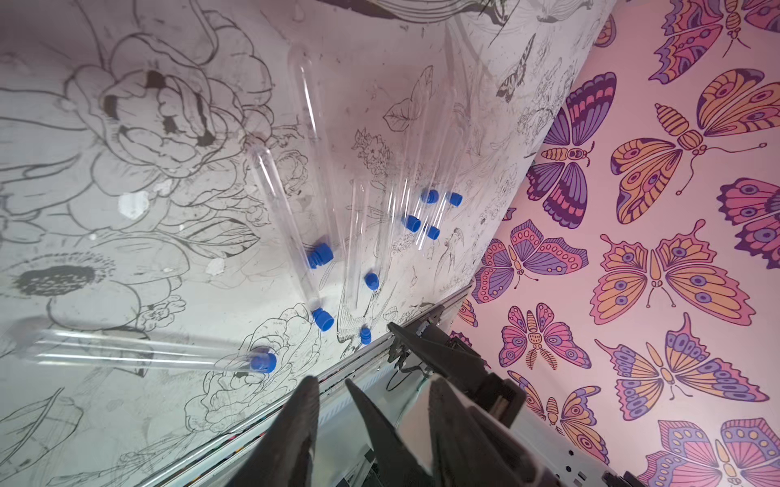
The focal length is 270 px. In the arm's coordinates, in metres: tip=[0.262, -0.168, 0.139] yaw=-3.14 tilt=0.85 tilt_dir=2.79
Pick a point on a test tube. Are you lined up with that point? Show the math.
Test tube: at (264, 171)
Spot straight below the gripper: (215, 223)
Error right in the picture ≈ 0.034 m
Error up in the picture ≈ 0.021 m
Picture right, in the arm's axes = (cos(yaw), sin(yaw)) = (cos(-3.14), sin(-3.14)) = (-1.000, -0.002)
Picture up, in the arm's axes = (-sin(yaw), cos(yaw)) = (0.002, -1.000)
Move = error right * picture right + error up * picture up = 0.034 * (-1.000, -0.002) + 0.021 * (0.002, -1.000) = (-0.034, -0.021) m
New position = tip + move = (0.262, -0.168) + (-0.034, -0.021) = (0.228, -0.189) m
Length of the move = sqrt((-0.034)^2 + (-0.021)^2) = 0.040 m
Lined up (within 0.02 m)? 0.040 >= 0.02, so no
